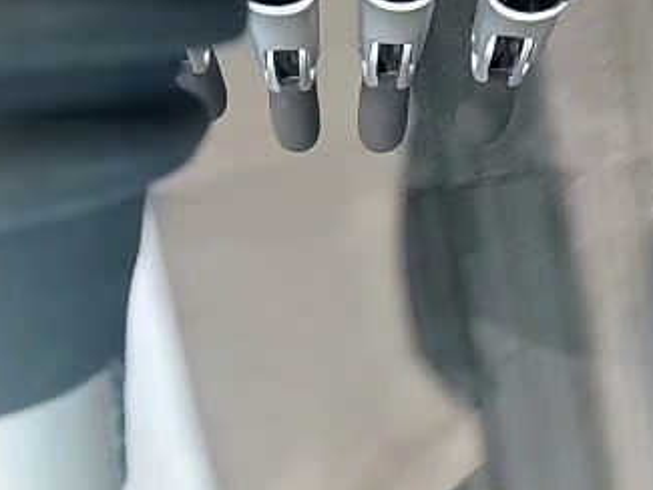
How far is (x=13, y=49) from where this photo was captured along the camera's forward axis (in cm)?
5.1

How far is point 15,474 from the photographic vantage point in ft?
0.24

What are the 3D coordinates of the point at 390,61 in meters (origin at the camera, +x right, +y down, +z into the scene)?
(0.016, -0.046, 0.154)

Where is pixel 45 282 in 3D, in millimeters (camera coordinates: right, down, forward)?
(-30, 4, 65)

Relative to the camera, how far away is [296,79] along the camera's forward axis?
0.15m

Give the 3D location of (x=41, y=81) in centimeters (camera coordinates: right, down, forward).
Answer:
(-2.5, -1.5, 5.4)

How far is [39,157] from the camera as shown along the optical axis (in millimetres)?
57

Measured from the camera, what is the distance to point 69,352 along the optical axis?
0.232ft

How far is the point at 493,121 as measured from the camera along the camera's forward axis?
0.17 metres

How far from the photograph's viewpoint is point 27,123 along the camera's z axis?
0.06 meters

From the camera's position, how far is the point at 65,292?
6.7 centimetres

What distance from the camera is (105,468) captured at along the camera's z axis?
0.269ft
